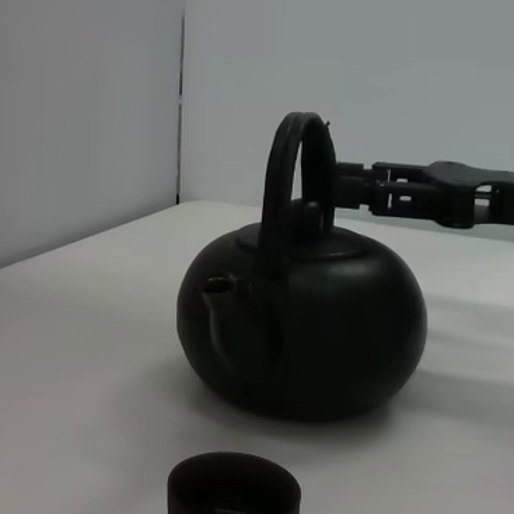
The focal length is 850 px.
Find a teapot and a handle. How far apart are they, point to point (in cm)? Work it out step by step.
Teapot: at (303, 313), depth ≈ 41.1 cm
Handle: at (303, 130), depth ≈ 43.7 cm
Offset in the image plane ≈ 9.1 cm
Depth offset = 43.7 - 41.1 = 2.6 cm
Distance = √(offset in the image plane² + depth offset²) = √(9.1² + 2.6²) = 9.5 cm
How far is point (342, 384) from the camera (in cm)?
41.7
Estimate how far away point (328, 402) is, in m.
0.42
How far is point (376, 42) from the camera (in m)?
0.85
